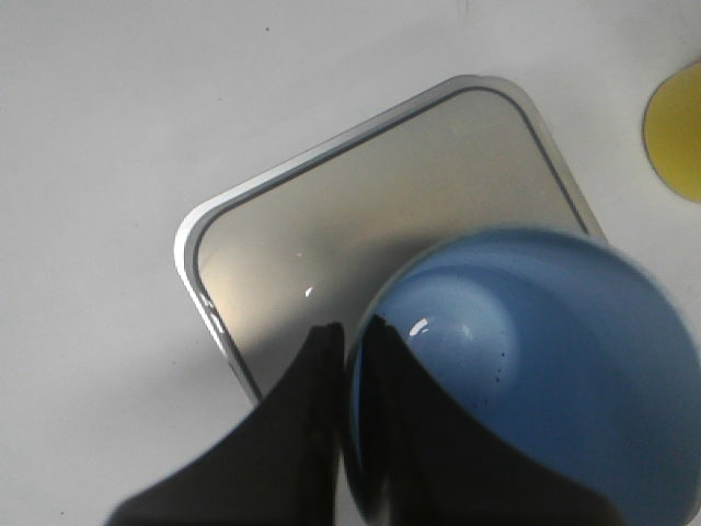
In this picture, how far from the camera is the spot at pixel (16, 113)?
around 209 mm
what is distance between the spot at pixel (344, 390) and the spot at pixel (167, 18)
around 182 mm
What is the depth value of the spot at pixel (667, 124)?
around 229 mm
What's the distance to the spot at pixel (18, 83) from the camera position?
around 209 mm
